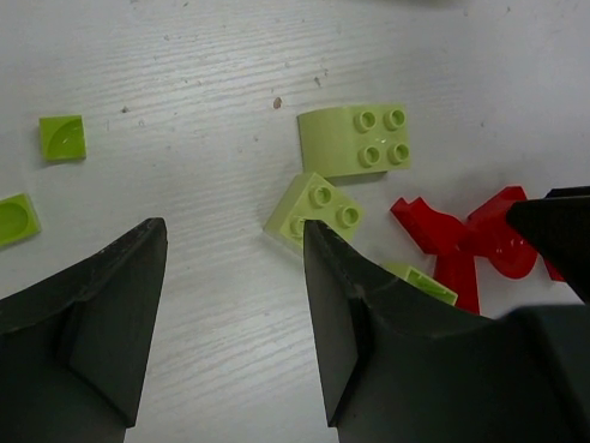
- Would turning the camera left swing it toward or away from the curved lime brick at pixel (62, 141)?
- toward
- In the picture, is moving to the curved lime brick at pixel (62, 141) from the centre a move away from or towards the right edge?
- away from
